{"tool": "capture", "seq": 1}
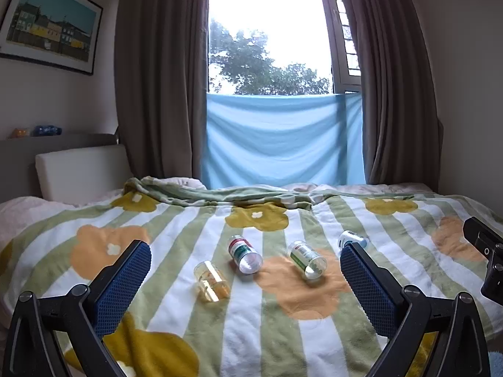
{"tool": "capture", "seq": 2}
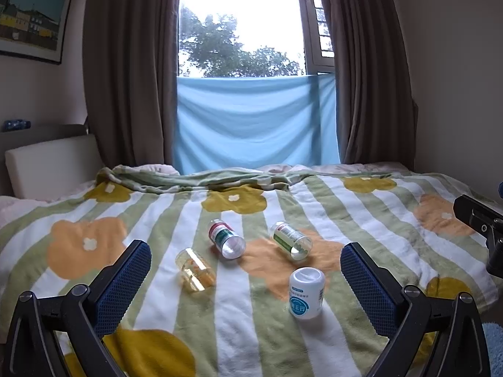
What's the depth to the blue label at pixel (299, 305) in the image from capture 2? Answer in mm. Close to 337 millimeters.
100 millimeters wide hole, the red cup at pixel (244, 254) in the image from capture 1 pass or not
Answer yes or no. Yes.
